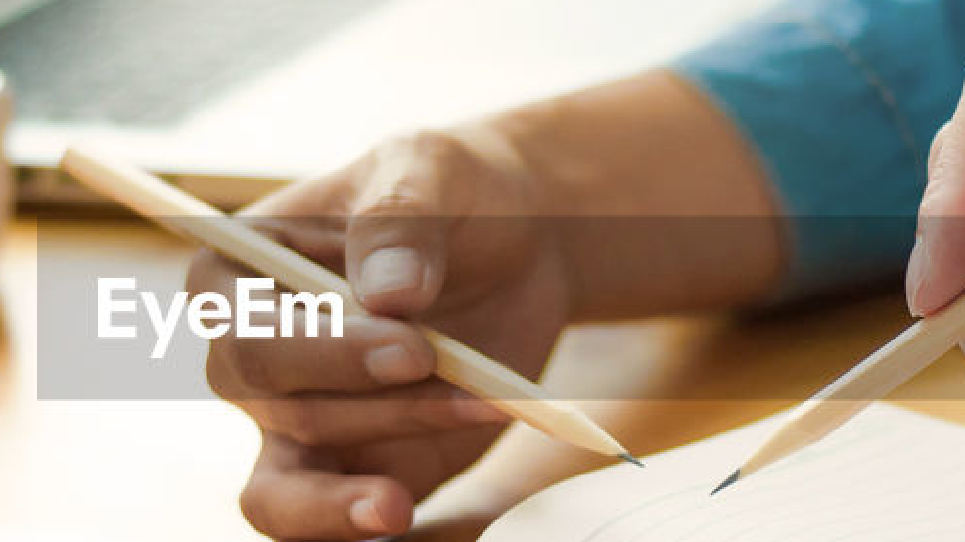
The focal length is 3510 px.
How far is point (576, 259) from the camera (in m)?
0.75
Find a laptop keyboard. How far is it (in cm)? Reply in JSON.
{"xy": [218, 8], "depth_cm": 100.2}
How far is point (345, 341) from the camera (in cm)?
67.4
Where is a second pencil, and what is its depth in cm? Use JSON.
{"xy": [325, 280], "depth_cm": 68.1}
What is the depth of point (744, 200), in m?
0.78
